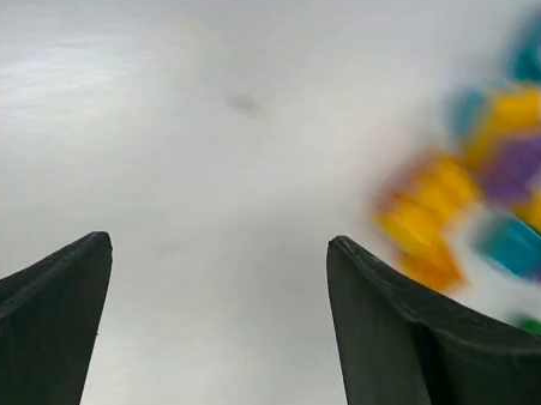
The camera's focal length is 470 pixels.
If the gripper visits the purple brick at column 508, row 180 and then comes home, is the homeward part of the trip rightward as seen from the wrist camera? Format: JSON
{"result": "no"}

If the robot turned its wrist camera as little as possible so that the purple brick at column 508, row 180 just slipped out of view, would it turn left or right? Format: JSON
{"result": "left"}

